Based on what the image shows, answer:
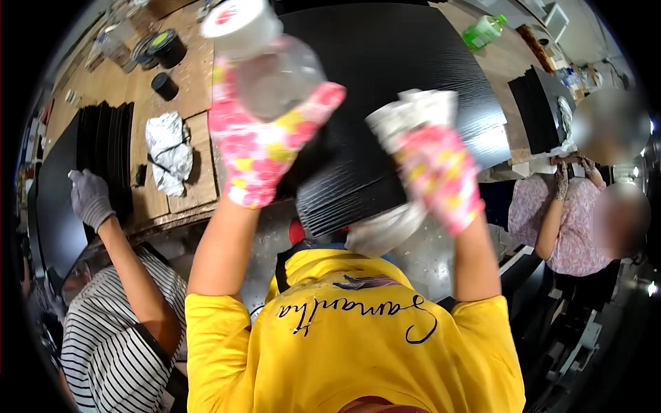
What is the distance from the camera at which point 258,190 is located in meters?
0.181

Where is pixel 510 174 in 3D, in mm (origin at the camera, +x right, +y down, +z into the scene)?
(1420, -336, 1303)

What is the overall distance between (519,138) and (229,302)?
930 mm

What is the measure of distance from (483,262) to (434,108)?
0.731 ft

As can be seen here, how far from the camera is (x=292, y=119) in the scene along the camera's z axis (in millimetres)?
132

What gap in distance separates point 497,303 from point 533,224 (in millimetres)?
648

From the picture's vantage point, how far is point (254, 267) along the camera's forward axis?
1.187m

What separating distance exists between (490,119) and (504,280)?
65.54 inches

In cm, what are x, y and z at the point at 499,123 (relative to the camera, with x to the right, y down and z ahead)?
(31.9, -18.2, 29.9)

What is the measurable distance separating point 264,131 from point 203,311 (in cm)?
22.2

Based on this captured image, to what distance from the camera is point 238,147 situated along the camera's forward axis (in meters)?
0.142

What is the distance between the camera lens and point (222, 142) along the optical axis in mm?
140

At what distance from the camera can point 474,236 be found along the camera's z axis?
224mm

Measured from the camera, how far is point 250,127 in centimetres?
13.3

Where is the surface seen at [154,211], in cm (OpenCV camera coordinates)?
(-41.8, -0.8, 34.8)

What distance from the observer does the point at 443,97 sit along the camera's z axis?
9.52 inches

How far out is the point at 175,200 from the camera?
357mm
